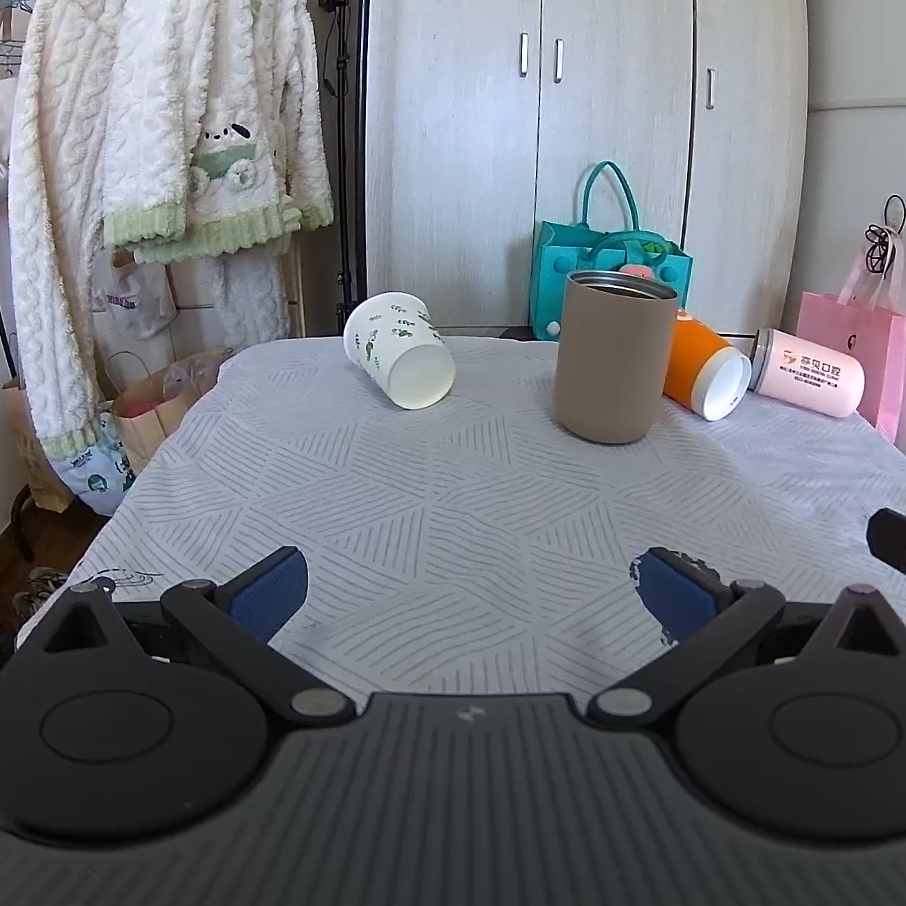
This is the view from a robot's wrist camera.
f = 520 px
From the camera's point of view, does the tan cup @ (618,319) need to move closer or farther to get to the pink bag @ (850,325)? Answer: Farther.
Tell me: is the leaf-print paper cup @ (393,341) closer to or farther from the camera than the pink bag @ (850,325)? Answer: Closer.
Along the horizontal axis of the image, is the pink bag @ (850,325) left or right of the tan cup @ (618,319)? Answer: Right.
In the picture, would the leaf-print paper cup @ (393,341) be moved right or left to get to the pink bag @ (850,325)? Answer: Right.
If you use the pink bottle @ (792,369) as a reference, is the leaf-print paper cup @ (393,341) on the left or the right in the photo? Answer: Left.
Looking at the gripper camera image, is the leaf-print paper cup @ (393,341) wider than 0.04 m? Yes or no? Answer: Yes.
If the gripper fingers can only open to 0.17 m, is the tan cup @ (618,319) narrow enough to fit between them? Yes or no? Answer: Yes.
